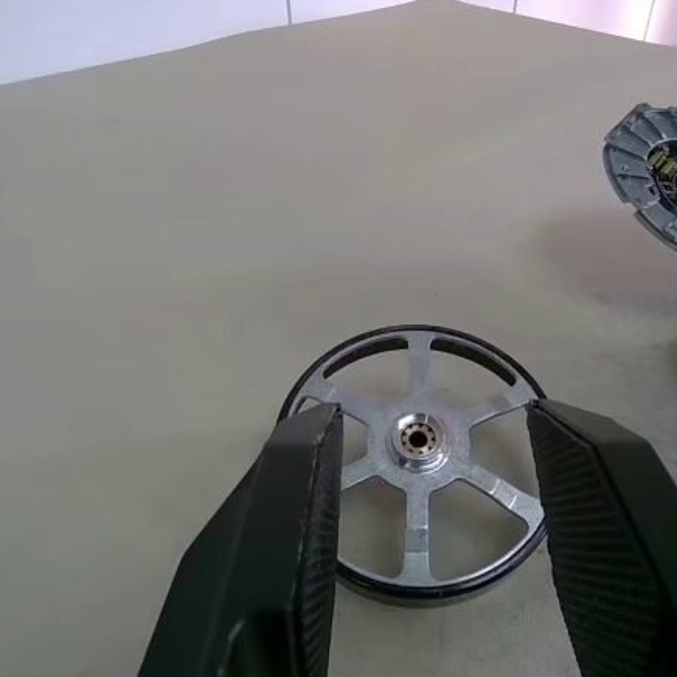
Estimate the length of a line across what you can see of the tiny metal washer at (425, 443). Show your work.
Physical size ≈ 8.0 cm
Edges: (383, 329), (481, 591)
Apparent size = √((481 - 383)² + (591 - 329)²) = 280 px
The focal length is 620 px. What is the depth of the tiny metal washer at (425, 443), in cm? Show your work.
Depth = focal length × physical size / apparent size = 620 × 8.0 / 280 = 17.7 cm
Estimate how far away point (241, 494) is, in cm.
7.5
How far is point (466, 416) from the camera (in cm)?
17.8
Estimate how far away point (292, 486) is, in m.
0.073
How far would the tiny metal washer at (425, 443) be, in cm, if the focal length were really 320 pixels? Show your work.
Depth = focal length × physical size / apparent size = 320 × 8.0 / 280 = 9.1 cm
